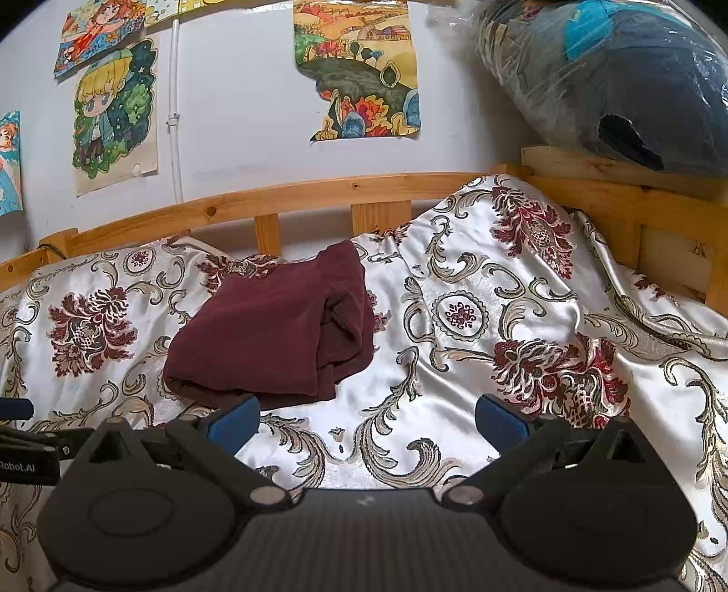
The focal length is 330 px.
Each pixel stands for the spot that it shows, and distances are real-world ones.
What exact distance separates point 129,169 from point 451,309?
755mm

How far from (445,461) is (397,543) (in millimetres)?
221

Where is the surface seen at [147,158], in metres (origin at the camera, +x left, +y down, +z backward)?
(0.503, -0.360, -0.584)

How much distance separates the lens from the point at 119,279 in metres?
0.475

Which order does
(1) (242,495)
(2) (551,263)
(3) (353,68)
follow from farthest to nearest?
1. (3) (353,68)
2. (2) (551,263)
3. (1) (242,495)

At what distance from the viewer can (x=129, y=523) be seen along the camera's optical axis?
0.123 feet

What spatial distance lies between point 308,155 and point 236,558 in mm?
730

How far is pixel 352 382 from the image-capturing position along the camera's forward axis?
34.5cm

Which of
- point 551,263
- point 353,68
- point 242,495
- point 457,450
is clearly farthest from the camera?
point 353,68

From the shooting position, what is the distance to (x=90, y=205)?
0.583m

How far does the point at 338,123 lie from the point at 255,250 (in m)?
0.325

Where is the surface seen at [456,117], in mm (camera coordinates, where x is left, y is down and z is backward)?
(-201, -458, -659)

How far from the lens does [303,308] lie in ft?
1.147

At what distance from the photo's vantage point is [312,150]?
0.651m

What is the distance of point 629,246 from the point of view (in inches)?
15.61

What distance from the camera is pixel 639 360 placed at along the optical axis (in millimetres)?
211

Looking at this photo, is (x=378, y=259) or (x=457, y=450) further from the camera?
(x=378, y=259)

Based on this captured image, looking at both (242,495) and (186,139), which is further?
(186,139)

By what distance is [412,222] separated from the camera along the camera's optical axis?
59.6 centimetres

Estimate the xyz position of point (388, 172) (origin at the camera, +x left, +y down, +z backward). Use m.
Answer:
(-0.043, -0.315, -0.690)

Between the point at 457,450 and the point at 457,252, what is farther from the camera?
the point at 457,252

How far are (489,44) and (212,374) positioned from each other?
0.729m

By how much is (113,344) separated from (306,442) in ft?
1.161
